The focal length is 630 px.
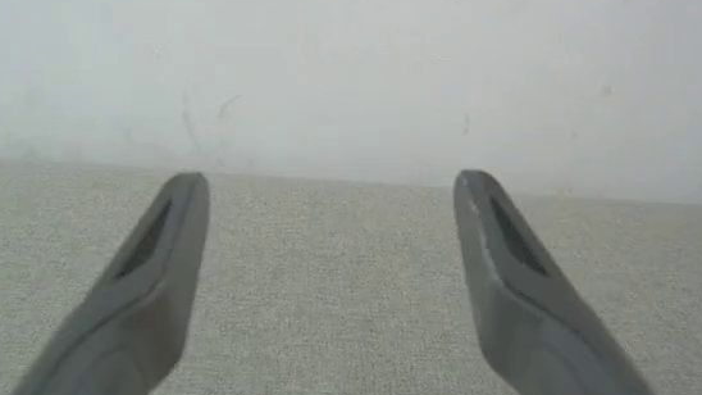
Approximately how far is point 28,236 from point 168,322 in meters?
0.35

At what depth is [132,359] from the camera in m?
0.08

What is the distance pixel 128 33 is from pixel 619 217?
434 millimetres

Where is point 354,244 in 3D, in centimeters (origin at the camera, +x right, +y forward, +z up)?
(0.1, 40.8, -2.8)

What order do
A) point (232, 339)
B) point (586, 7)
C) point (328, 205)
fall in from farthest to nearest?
point (586, 7), point (328, 205), point (232, 339)

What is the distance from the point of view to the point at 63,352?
7.2cm

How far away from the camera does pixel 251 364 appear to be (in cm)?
31.2

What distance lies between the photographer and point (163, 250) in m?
0.09

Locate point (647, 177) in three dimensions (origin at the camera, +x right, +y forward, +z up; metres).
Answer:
(0.302, 0.649, 0.020)

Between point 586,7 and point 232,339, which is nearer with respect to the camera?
point 232,339

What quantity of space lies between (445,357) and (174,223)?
25.8 centimetres

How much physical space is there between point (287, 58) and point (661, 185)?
40.4 centimetres

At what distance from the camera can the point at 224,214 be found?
1.403 feet

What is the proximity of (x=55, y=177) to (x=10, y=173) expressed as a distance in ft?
0.12

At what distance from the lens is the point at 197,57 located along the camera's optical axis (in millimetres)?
570

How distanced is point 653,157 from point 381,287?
40.0 centimetres

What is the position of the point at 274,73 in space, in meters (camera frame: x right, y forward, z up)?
(-0.072, 0.579, 0.115)

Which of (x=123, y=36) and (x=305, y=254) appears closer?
(x=305, y=254)

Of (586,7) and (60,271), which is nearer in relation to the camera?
(60,271)

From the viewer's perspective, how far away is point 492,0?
537 mm

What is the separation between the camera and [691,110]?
0.60 meters

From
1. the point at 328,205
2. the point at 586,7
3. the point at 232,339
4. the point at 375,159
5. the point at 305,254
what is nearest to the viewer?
the point at 232,339

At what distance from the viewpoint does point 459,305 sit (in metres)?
0.36
